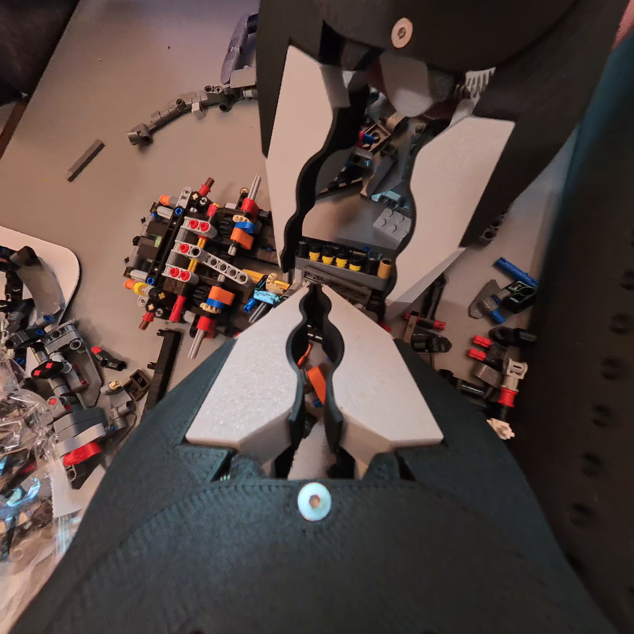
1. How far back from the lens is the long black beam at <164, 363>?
185 millimeters.
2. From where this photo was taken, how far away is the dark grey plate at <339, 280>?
144 millimeters.
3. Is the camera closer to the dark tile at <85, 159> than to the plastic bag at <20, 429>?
Nope.
